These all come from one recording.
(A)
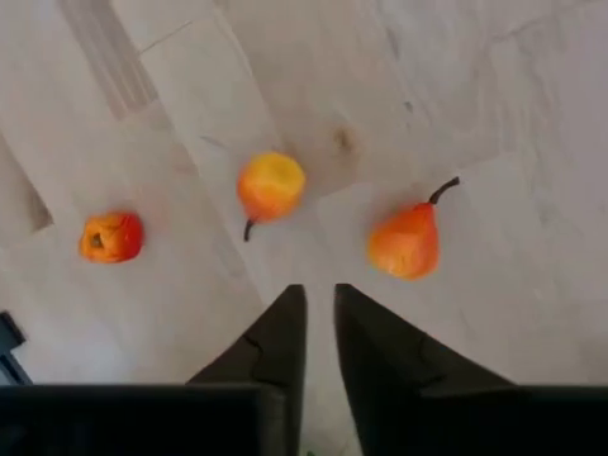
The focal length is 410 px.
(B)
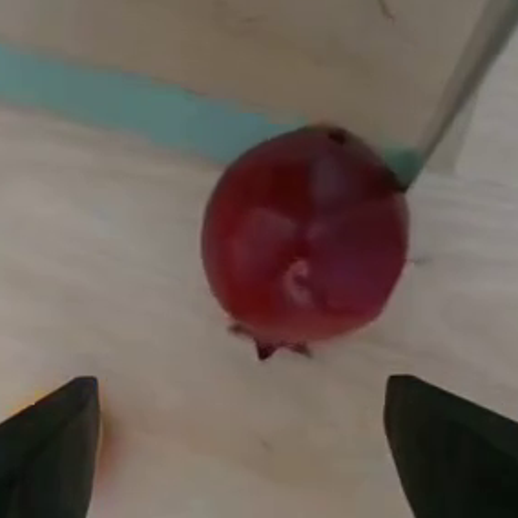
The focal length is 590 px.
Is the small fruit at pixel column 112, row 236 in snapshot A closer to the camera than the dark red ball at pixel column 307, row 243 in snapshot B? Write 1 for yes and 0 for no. 0
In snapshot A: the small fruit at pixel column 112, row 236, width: 3.0 cm.
